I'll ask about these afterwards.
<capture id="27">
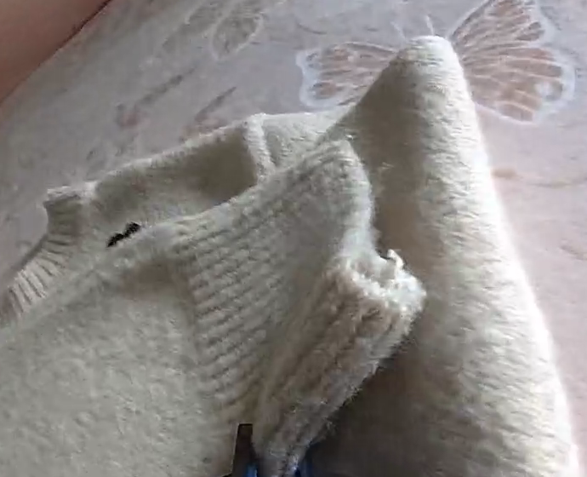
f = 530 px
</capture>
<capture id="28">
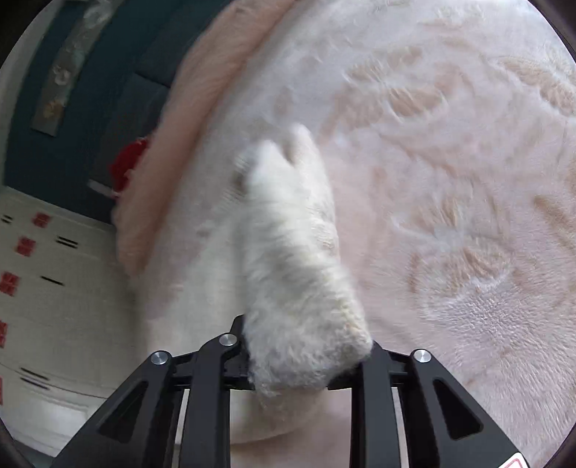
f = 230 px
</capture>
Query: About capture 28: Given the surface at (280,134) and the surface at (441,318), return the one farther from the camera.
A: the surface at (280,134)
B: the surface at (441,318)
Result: A: the surface at (280,134)
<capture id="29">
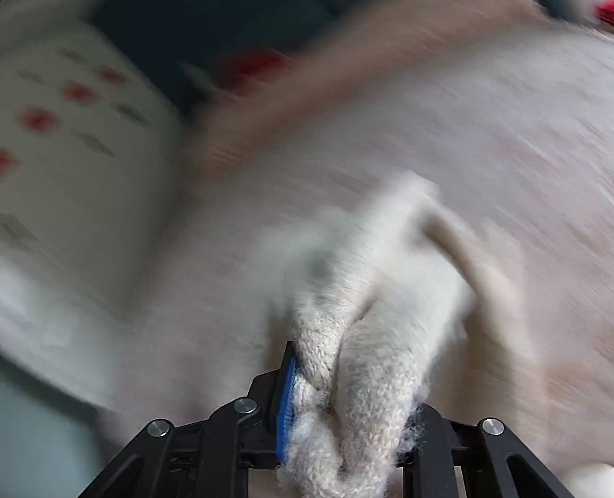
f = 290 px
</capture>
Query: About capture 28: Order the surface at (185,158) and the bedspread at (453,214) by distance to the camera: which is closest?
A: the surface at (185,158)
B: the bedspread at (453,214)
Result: B: the bedspread at (453,214)
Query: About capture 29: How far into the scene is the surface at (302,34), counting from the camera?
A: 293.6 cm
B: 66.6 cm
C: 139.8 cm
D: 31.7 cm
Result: C: 139.8 cm
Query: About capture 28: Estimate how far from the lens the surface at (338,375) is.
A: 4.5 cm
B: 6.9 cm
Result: B: 6.9 cm
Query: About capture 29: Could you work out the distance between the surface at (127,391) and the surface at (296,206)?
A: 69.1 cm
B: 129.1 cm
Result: A: 69.1 cm
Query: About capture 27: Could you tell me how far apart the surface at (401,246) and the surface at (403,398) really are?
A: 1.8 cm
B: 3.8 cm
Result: B: 3.8 cm
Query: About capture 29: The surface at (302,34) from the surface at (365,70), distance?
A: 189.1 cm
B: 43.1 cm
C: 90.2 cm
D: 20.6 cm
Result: C: 90.2 cm
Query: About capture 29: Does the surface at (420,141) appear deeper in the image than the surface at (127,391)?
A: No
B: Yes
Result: A: No
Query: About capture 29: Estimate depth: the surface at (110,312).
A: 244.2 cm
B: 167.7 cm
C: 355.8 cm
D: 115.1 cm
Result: D: 115.1 cm
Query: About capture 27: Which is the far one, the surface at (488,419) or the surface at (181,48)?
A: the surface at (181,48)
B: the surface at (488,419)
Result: A: the surface at (181,48)
